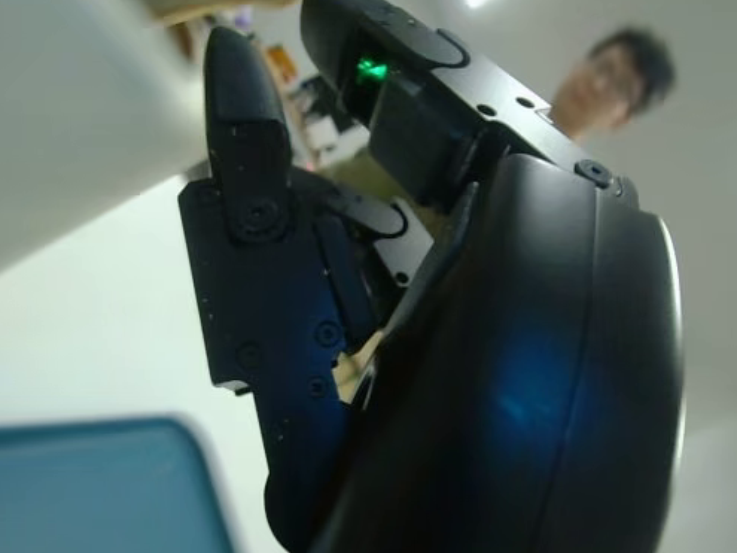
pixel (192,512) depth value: 29.6 cm
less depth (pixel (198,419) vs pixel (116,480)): pixel (116,480)
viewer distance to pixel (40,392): 23.4 cm
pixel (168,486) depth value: 28.7 cm
